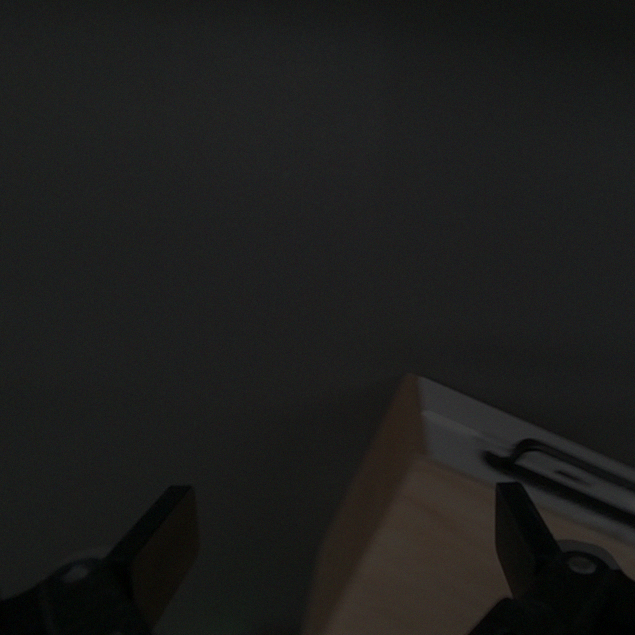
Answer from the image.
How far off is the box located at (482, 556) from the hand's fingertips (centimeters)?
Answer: 28.0 cm.
